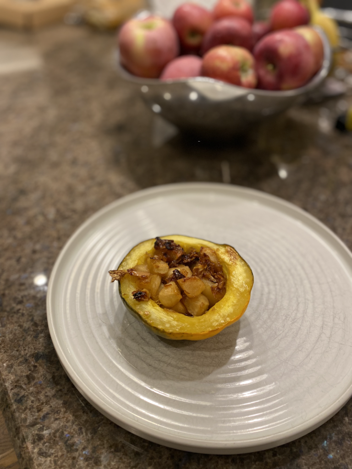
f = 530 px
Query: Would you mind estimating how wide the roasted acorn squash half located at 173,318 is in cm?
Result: To grasp the roasted acorn squash half located at 173,318, the gripper must open about 10.9 centimeters.
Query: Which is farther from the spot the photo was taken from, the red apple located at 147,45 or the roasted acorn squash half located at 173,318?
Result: For the red apple located at 147,45 versus the roasted acorn squash half located at 173,318, the deeper object is the red apple.
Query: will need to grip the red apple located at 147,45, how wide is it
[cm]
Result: To grasp the red apple located at 147,45, the gripper must open about 7.9 centimeters.
